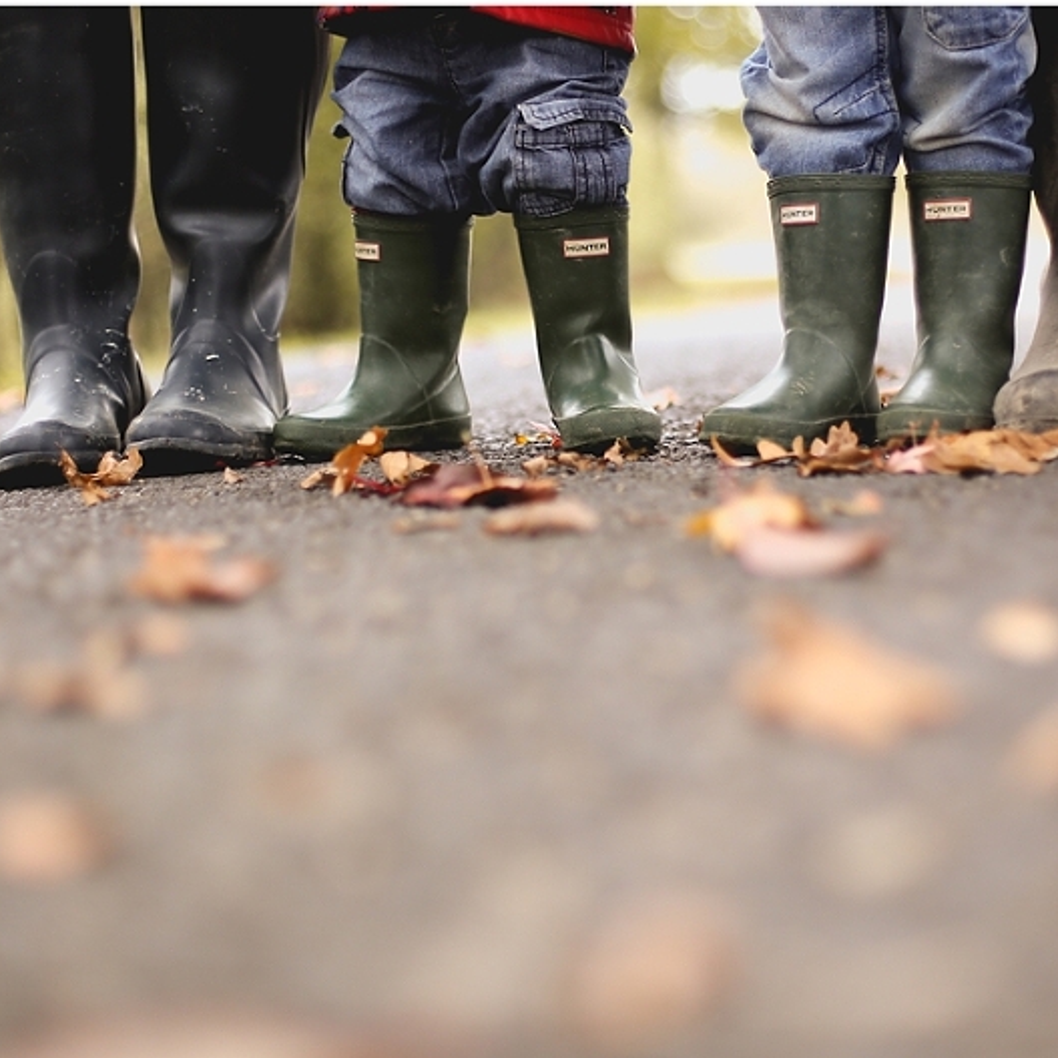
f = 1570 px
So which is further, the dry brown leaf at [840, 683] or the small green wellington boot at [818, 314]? The small green wellington boot is the farther one.
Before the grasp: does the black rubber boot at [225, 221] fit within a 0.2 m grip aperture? yes
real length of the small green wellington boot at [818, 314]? I'd say 0.191 m.
